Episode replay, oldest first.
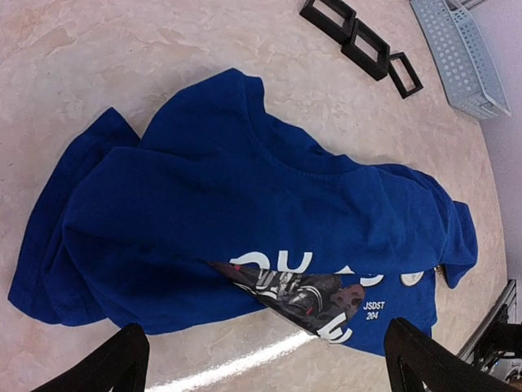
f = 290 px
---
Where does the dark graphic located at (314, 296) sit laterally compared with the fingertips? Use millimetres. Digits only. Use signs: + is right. +44
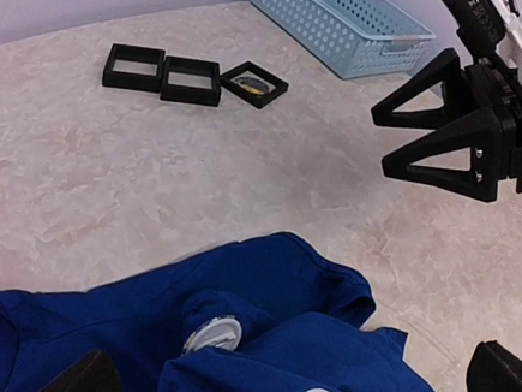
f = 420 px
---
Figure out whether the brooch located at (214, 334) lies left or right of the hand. left
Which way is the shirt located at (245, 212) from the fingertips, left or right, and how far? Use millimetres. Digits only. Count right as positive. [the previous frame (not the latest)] -10
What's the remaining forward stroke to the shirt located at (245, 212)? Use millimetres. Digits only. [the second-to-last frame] 98
